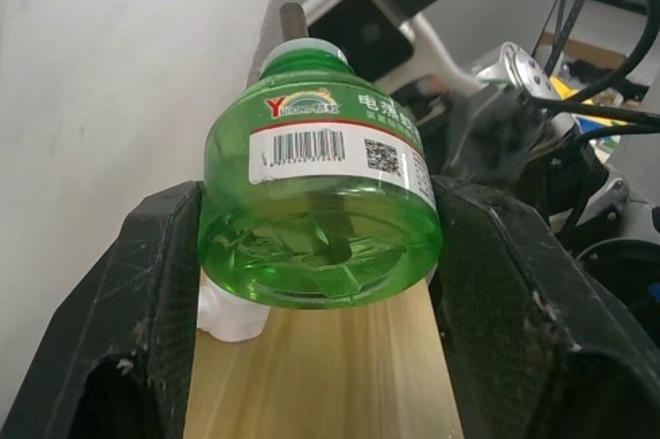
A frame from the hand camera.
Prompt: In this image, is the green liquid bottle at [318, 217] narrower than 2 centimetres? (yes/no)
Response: no

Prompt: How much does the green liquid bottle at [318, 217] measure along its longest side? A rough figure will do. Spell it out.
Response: six centimetres

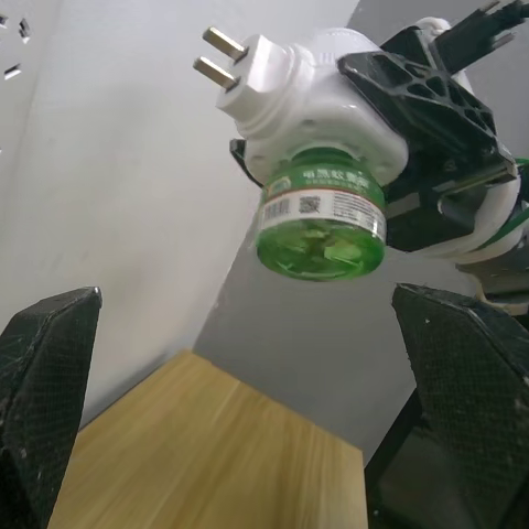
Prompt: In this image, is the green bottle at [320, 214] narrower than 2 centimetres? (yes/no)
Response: no

